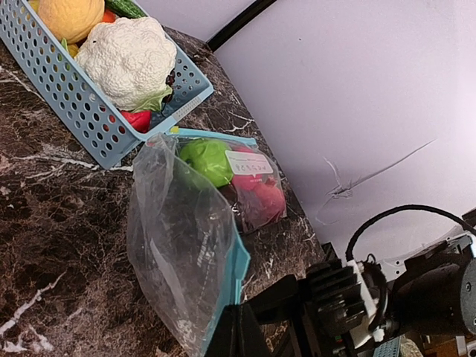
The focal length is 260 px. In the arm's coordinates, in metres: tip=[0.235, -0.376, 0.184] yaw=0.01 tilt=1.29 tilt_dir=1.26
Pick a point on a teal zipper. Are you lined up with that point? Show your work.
Teal zipper: at (202, 134)
Going straight down, the gripper lands at: (95, 328)
Gap right in the picture ≈ 0.058 m
Gap up in the picture ≈ 0.268 m
Picture right, in the arm's axes = (cos(yaw), sin(yaw)) = (cos(0.01), sin(0.01)) = (1.000, 0.010)
Picture up, in the arm's axes = (-sin(yaw), cos(yaw)) = (-0.010, 1.000)
Move = gap right × picture right + gap up × picture up = 0.058 × (1.000, 0.010) + 0.268 × (-0.010, 1.000) = (0.055, 0.269) m
Goal = tip + move = (0.235, -0.376) + (0.055, 0.269) = (0.290, -0.107) m
Length of the move = √(0.055² + 0.269²) = 0.275 m
Lined up (within 0.02 m)? 0.275 ≥ 0.02, so no
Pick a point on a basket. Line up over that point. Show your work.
Basket: at (94, 122)
Going straight down, the gripper lands at: (95, 328)
Gap right in the picture ≈ -0.077 m
Gap up in the picture ≈ 0.174 m
Picture right, in the arm's axes = (cos(yaw), sin(yaw)) = (cos(0.01), sin(0.01)) = (1.000, 0.010)
Picture up, in the arm's axes = (-sin(yaw), cos(yaw)) = (-0.010, 1.000)
Move = gap right × picture right + gap up × picture up = -0.077 × (1.000, 0.010) + 0.174 × (-0.010, 1.000) = (-0.079, 0.173) m
Goal = tip + move = (0.235, -0.376) + (-0.079, 0.173) = (0.156, -0.203) m
Length of the move = √((-0.079)² + 0.173²) = 0.190 m
Lined up before moving (within 0.02 m)? 0.190 ≥ 0.02, so no
